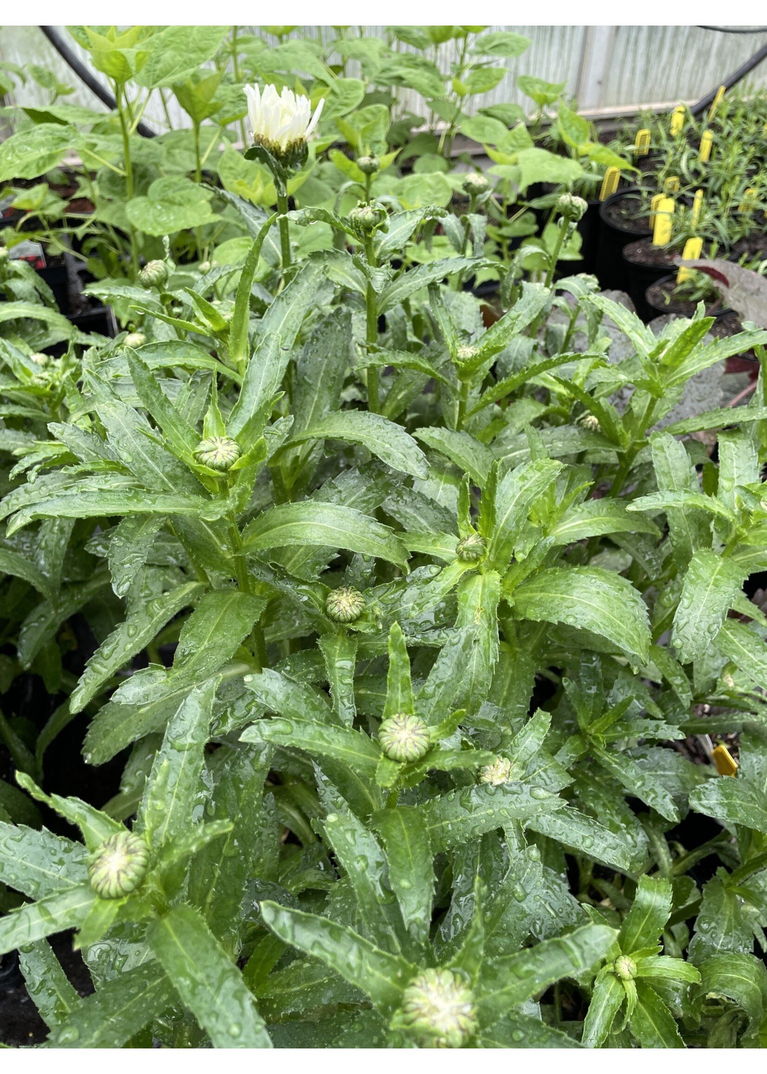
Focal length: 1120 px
Q: distance camera the lance-shaped leaf at pixel (x=322, y=530)
(in centimetres) Reply in plain English.
A: It's 58.9 cm away.
Q: Depth comparison between the spot at (x=53, y=871) and the black plastic nursery pot at pixel (x=618, y=235): which is farther? Reply in plain English.
A: The black plastic nursery pot at pixel (x=618, y=235) is more distant.
Q: How far does the spot at (x=50, y=379) lie from the point of view of this shot? (in centimetres) Reply in plain English.
A: About 71.7 cm from the camera.
Q: Say the depth of the spot at (x=388, y=902). (in centimetres) Reply in plain English.
A: It's roughly 52.8 cm from the lens.
Q: What is the depth value of the spot at (x=278, y=323)? (in centimetres) Reply in plain English.
A: Estimated at 65.4 cm.
Q: Estimate how far the lance-shaped leaf at pixel (x=322, y=530) lies from the black plastic nursery pot at pixel (x=618, y=235) in the physical scene. (in centimetres) Reply in plain English.
A: Estimated: 106.1 cm.
Q: what is distance between the spot at (x=53, y=871) and the spot at (x=388, y=902)
(in centimetres) Reply in plain English.
A: Approximately 15.9 cm.
